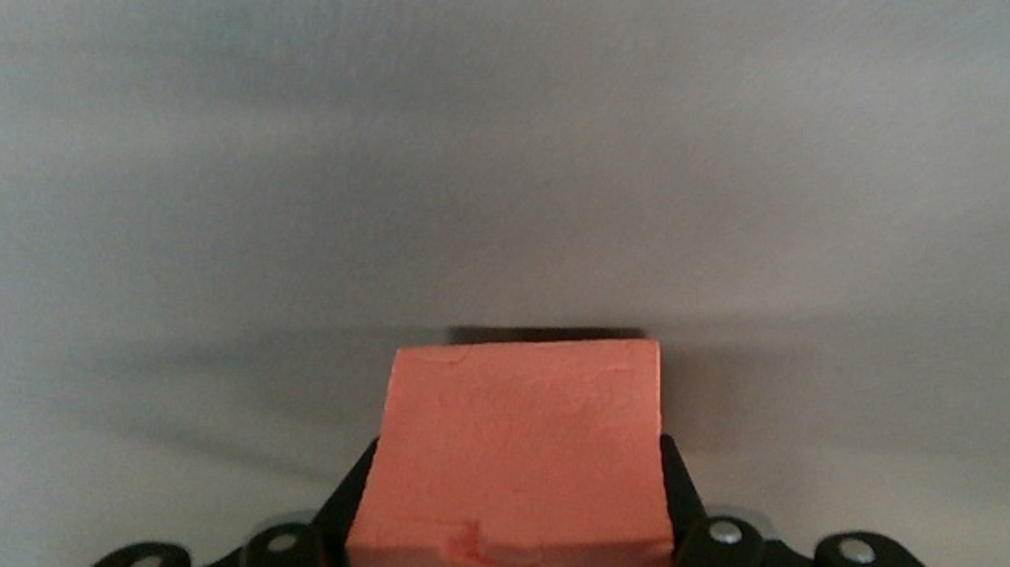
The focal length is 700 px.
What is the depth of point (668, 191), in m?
0.16
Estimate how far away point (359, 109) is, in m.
0.16
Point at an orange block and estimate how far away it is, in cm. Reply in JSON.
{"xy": [515, 524], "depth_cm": 12.6}
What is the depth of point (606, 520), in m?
0.13
